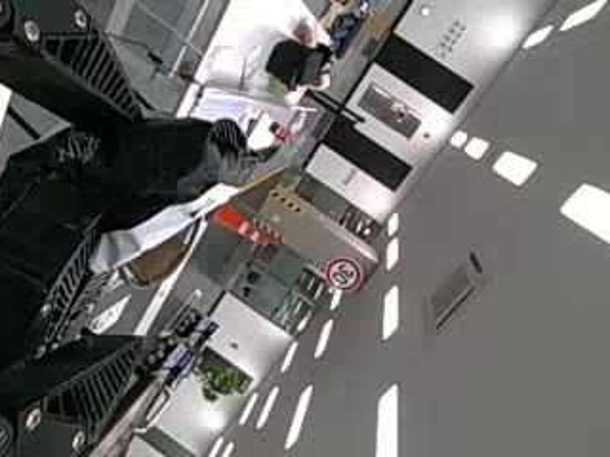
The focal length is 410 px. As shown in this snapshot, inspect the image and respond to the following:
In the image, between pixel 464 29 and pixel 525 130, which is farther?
pixel 464 29

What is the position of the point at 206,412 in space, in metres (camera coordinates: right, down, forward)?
(-2.282, 4.277, 9.491)

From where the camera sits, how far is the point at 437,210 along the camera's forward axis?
21.454ft

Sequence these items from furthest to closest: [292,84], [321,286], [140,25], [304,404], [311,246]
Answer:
[321,286] > [311,246] > [304,404] > [140,25] > [292,84]

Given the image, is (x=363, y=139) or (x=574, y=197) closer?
(x=574, y=197)

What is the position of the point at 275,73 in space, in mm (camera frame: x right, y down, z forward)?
(-101, -525, 1386)

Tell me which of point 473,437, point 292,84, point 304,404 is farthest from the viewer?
point 304,404

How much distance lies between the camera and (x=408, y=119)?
29.362ft

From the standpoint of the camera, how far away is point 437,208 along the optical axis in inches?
259.47

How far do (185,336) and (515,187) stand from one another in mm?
6279

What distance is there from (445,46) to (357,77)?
1872 millimetres

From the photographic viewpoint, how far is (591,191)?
3083 millimetres

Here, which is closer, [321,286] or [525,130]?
[525,130]

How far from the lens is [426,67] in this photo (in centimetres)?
865.5

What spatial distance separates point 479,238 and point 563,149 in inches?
45.21

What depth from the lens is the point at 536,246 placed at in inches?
130.98

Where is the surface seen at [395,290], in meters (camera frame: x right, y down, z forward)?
(1.287, 0.886, 5.938)

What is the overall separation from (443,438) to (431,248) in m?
3.09

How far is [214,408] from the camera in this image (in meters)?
9.52

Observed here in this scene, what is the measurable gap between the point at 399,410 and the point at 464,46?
297.01 inches

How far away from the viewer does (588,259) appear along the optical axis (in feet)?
8.78

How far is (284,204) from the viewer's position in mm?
7725

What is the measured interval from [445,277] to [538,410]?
2.42 metres
